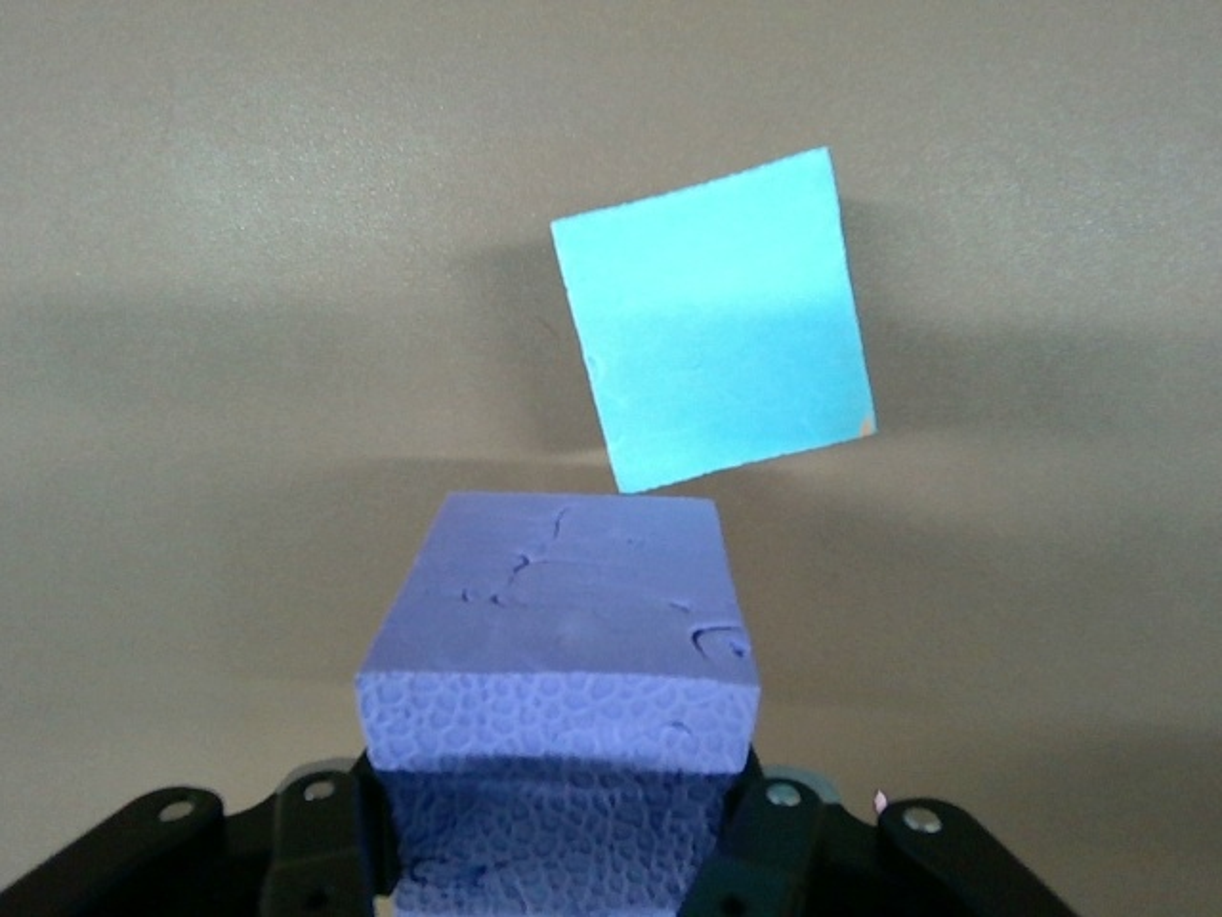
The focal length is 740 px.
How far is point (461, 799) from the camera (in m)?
0.115
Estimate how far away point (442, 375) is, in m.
0.219
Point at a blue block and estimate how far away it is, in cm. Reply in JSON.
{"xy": [711, 291], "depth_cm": 15.5}
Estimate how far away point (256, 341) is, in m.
0.219
